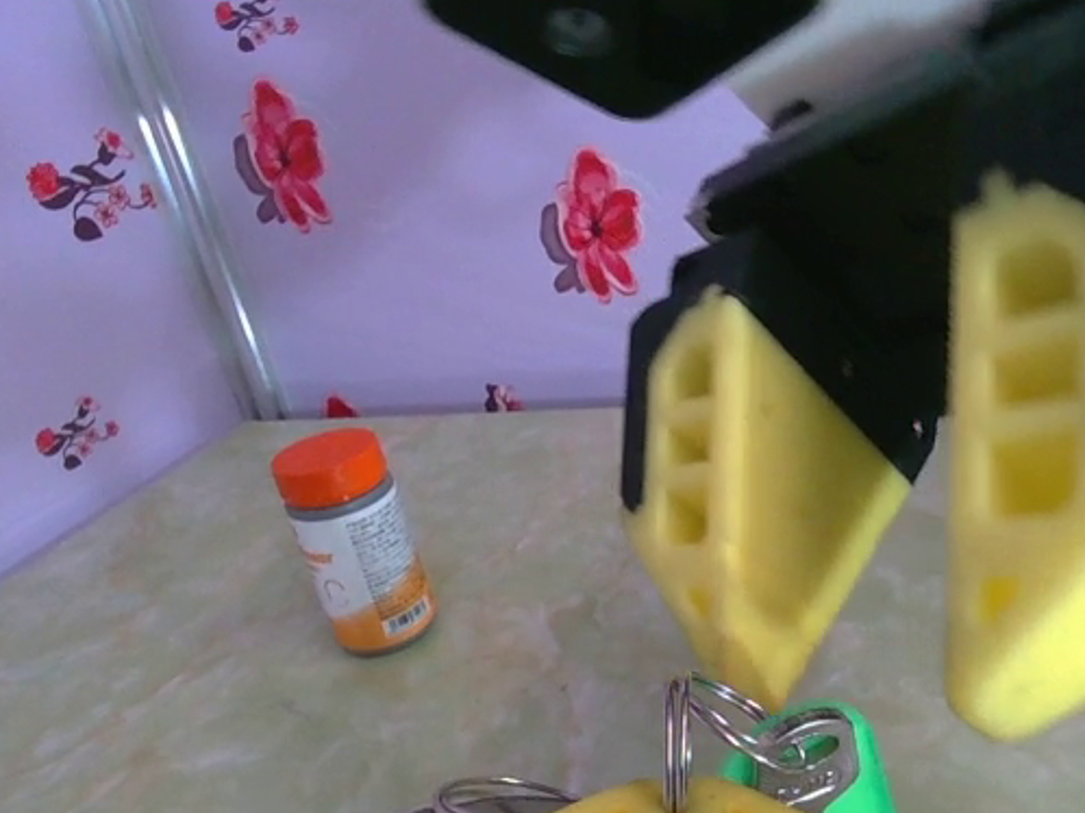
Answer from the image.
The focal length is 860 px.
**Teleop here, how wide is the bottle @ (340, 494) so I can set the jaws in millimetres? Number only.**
50

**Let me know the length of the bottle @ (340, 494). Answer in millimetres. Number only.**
114

